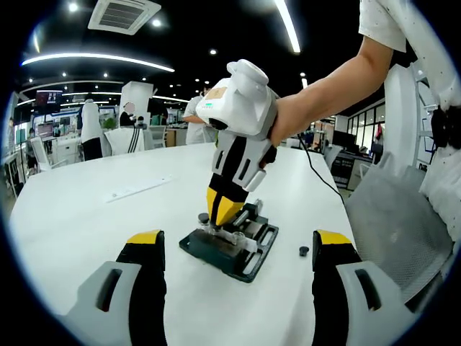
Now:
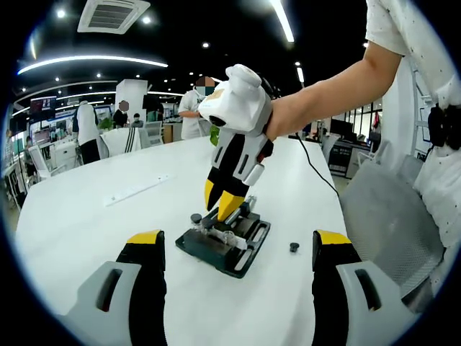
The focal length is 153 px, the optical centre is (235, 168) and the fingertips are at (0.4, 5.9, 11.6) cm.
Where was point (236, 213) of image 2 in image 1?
[244, 215]
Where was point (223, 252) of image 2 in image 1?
[232, 254]
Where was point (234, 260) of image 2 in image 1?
[242, 263]
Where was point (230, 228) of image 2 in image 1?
[239, 229]
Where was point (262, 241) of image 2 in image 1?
[271, 245]
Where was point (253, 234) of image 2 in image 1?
[261, 238]
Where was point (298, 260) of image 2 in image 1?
[306, 264]
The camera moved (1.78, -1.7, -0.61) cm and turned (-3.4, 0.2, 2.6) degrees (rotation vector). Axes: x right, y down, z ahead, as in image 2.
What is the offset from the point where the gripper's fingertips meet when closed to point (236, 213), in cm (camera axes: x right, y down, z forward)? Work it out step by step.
Same point in image 1: (244, 215)
Lens distortion: small
Corrected for the turn = (244, 215) rotated by (3.4, -0.2, -2.6) degrees = (245, 205)
Disparity in x = 245 - 236 = 9 px, too small to triangulate
Depth ~ 30.5 cm
Right of the camera ~ 0.3 cm
Down from the camera ~ 9.1 cm
Offset = (right, down, depth) - fingertips = (0.3, 9.1, 30.5) - (0.4, 5.9, 11.6) = (-0.1, 3.2, 18.9) cm
Would closing now pinch that exact spot? no
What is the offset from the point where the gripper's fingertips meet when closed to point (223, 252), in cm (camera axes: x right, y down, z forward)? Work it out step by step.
Same point in image 1: (232, 254)
Lens distortion: too large to triangulate
Depth ~ 19.8 cm
Right of the camera ~ -1.7 cm
Down from the camera ~ 12.2 cm
Offset = (right, down, depth) - fingertips = (-1.7, 12.2, 19.8) - (0.4, 5.9, 11.6) = (-2.1, 6.3, 8.2) cm
Would closing now pinch that exact spot? no
